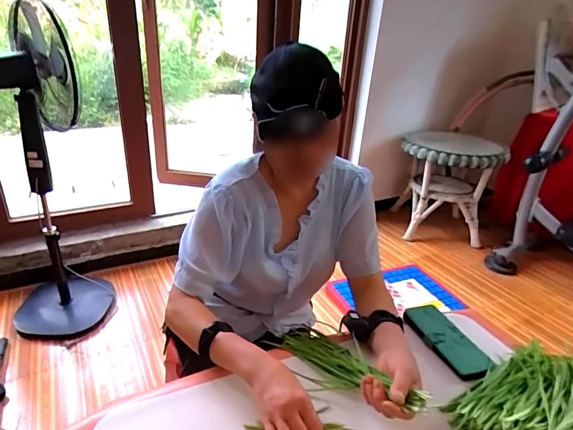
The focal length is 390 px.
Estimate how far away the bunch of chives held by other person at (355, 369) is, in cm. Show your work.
Edge pixels: (284, 334), (420, 411)
True span parallel to the image plane ≈ 24.9 cm
Apparent span = √((420 − 284)² + (411 − 334)²) = 156 px
Depth = focal length × true span ÷ apparent span = 390 × 24.9 ÷ 156 = 62.2 cm
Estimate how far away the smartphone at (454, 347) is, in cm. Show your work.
Edge pixels: (411, 307), (483, 376)
True span parallel to the image plane ≈ 18.6 cm
Apparent span = √((483 − 411)² + (376 − 307)²) = 100 px
Depth = focal length × true span ÷ apparent span = 390 × 18.6 ÷ 100 = 72.5 cm
